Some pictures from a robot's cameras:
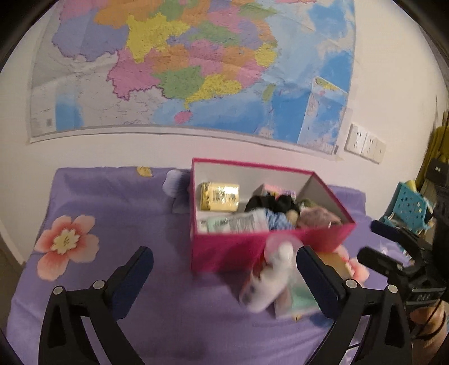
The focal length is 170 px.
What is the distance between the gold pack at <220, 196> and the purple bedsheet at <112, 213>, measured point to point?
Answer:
23.4cm
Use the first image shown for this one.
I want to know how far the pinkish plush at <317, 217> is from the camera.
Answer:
28.7cm
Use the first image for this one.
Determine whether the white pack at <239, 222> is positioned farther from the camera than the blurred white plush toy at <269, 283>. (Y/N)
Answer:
Y
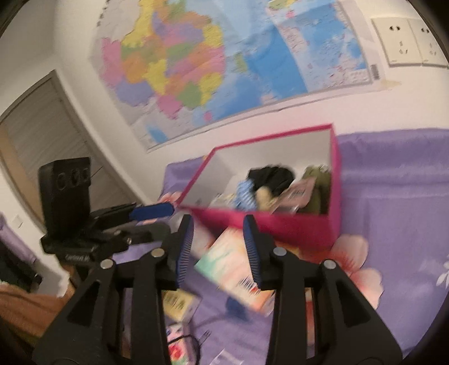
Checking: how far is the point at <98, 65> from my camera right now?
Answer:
54.6cm
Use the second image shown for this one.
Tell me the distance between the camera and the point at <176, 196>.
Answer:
58.1cm
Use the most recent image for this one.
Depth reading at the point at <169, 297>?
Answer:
23.9cm
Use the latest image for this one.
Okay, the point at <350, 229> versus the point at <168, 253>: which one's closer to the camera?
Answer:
the point at <168, 253>
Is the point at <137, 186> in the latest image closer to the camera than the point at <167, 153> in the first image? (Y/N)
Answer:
N
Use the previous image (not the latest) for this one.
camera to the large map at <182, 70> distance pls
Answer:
26.3cm
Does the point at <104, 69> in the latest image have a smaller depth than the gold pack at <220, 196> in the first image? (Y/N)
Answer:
N
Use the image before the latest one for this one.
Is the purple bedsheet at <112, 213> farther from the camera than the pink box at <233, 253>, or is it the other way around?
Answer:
the purple bedsheet
